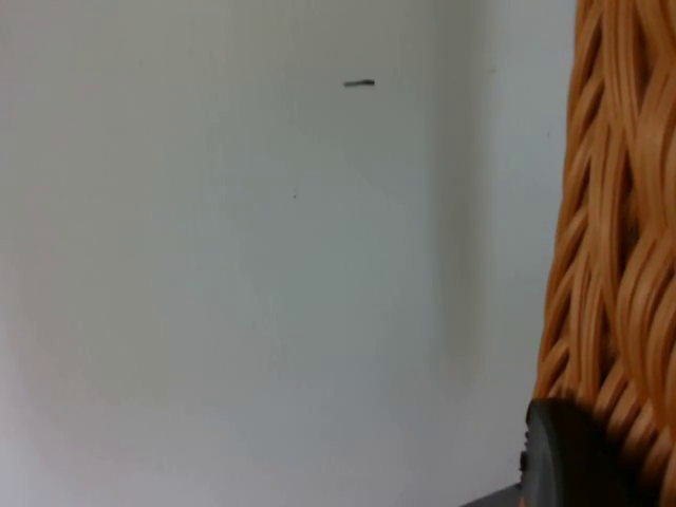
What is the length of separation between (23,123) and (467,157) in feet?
0.62

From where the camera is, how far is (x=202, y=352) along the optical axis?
0.28 m

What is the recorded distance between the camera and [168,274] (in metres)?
0.27

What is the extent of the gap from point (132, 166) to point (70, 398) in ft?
0.32

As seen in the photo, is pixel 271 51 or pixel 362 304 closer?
pixel 271 51

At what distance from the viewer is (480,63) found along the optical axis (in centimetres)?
29.9

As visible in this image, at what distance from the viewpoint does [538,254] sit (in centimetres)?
33.8

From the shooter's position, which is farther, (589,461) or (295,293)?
(295,293)

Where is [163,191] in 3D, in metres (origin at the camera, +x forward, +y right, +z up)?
(0.260, -0.072, 0.030)

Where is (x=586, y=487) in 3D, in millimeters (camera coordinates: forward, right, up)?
(109, 41, -37)

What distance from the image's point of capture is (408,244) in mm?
308

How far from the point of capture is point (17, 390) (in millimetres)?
258

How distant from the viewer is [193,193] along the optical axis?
265 millimetres

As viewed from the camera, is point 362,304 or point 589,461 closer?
point 589,461

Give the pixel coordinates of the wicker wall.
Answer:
[618, 211]

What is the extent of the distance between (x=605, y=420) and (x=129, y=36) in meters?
0.21

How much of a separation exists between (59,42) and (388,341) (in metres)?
0.19

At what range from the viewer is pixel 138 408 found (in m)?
0.28
